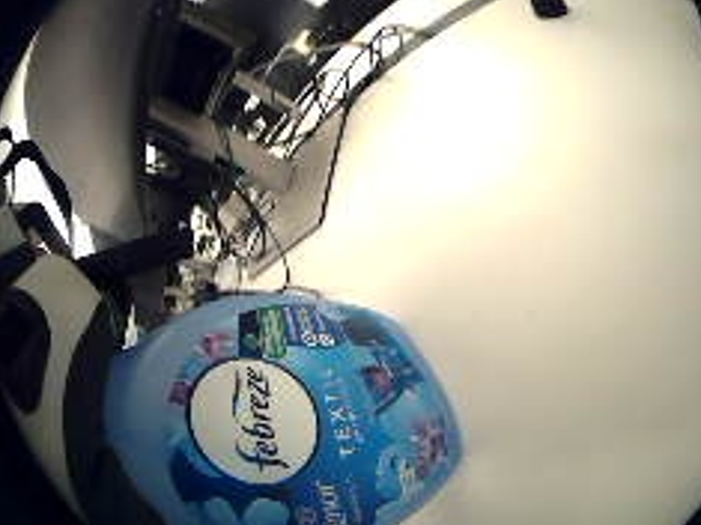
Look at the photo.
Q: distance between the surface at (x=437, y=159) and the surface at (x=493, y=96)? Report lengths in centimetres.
about 6.5 cm

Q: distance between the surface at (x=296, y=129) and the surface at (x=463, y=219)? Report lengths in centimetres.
about 42.1 cm

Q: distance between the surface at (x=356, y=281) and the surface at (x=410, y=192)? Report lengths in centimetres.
about 7.8 cm

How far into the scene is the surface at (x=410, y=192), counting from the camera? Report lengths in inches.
about 6.1 in

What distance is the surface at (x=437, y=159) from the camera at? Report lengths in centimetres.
about 14.3 cm

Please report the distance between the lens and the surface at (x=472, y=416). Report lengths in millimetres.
about 82 mm

